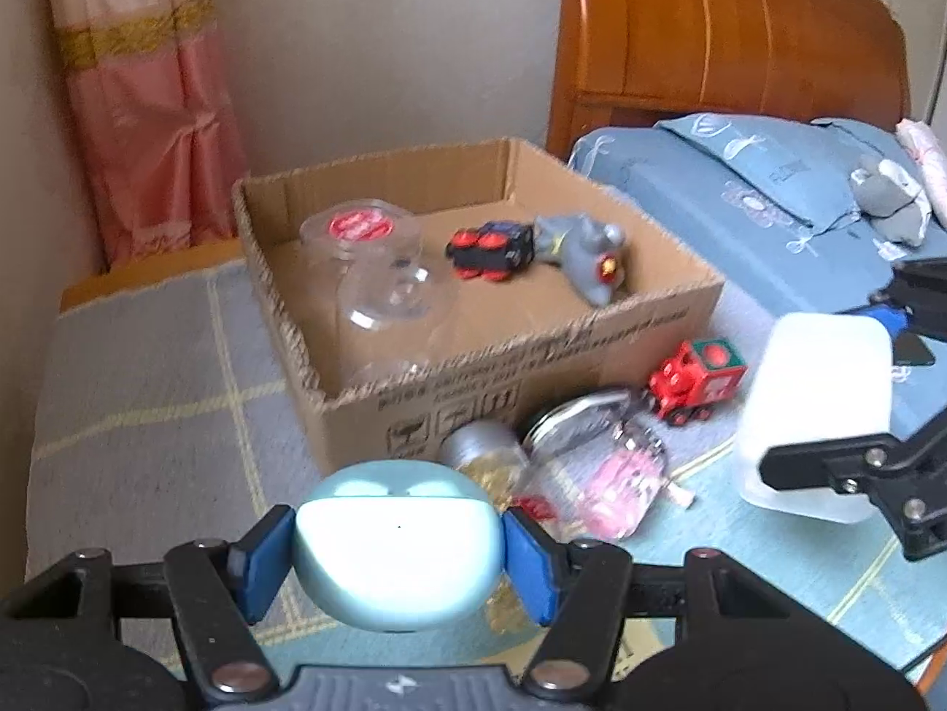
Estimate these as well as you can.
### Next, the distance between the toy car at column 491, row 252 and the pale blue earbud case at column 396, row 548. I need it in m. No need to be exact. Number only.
0.27

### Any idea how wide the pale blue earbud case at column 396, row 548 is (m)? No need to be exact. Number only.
0.05

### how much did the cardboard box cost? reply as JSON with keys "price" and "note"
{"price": null, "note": "can't tell the price from the photo"}

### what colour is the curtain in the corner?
pink, with a gold band

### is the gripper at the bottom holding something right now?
yes, it is

